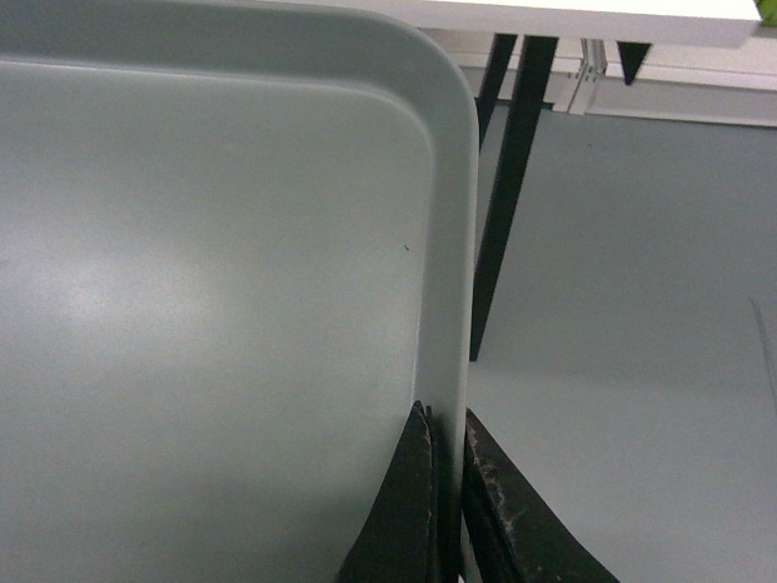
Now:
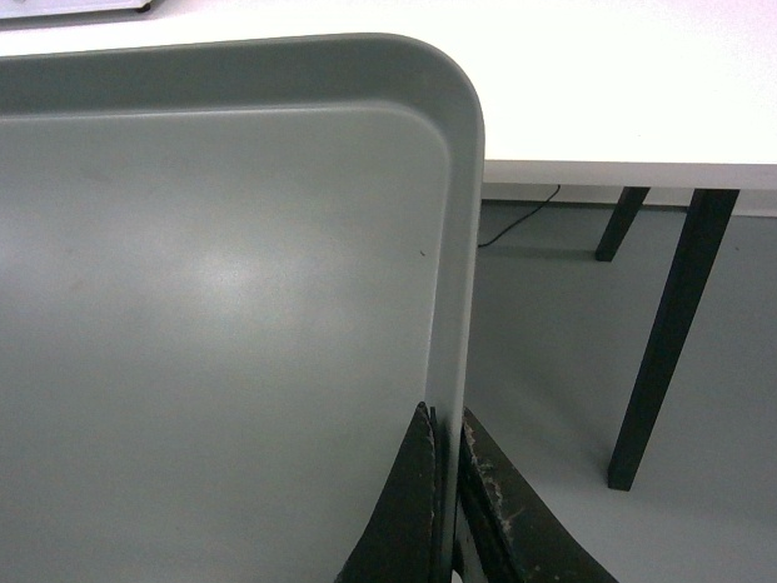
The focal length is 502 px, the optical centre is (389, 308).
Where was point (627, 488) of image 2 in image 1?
[474, 357]
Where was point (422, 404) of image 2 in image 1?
on the gripper
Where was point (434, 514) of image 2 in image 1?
on the gripper
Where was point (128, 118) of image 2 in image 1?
out of view
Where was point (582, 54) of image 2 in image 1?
out of view
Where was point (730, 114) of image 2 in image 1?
out of view
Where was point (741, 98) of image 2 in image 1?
out of view
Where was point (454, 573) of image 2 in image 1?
on the gripper
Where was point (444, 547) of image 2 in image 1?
on the gripper
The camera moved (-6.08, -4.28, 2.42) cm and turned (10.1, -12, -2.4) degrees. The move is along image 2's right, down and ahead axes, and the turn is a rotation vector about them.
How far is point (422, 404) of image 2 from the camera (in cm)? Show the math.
In image 1: it moves with the camera, so can't triangulate
Estimated depth ≈ 9.2 cm
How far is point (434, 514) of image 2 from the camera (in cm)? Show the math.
In image 1: it moves with the camera, so can't triangulate
Estimated depth ≈ 7.1 cm
